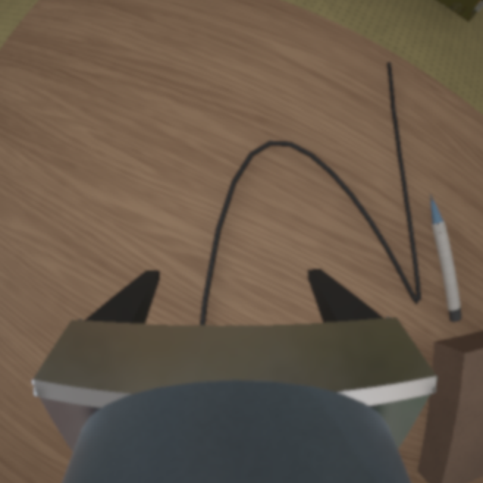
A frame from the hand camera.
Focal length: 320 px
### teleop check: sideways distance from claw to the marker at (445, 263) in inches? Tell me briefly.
7.1 inches to the right, roughly.

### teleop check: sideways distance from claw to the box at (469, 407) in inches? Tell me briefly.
7.5 inches to the right, roughly.

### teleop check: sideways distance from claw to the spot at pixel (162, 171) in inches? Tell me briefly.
2.3 inches to the left, roughly.

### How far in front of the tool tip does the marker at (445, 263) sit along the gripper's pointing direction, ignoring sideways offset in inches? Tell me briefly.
Roughly 3.3 inches ahead of the tips.

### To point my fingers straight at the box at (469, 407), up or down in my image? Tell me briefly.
Down in the wrist-cam view.

